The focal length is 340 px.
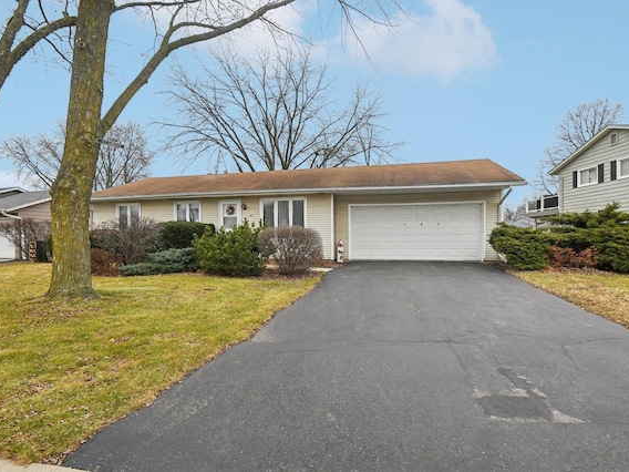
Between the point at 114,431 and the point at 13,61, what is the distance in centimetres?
763

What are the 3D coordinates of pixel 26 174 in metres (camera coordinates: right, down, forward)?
(-26.14, -5.58, 31.12)

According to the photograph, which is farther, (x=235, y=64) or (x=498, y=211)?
(x=235, y=64)

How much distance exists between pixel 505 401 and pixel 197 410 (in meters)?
2.50

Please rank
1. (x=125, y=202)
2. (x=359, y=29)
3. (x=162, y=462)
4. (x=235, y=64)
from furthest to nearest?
(x=235, y=64)
(x=125, y=202)
(x=359, y=29)
(x=162, y=462)

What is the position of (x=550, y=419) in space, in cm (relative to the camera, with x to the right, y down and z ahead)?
(176, 137, 258)

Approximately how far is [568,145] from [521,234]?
95.2 feet

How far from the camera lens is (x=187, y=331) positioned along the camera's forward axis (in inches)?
184

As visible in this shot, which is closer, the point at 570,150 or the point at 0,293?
the point at 0,293

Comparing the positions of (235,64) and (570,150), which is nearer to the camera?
(235,64)

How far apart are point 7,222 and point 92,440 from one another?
59.8 feet

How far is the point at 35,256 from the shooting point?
14.8m

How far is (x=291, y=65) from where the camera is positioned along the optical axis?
2552 centimetres

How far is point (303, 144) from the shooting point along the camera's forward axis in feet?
91.1

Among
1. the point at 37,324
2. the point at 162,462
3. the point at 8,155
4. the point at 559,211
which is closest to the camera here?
the point at 162,462

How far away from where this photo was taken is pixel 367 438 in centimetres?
233

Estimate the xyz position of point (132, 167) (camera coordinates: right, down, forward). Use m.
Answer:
(-17.65, -6.61, 33.31)

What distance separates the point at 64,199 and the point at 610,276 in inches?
503

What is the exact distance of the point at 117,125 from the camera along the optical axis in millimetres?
32398

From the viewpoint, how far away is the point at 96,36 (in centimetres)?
644

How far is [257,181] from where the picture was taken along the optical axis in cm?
1477

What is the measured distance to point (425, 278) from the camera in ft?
29.4

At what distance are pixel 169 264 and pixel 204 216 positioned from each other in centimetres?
408
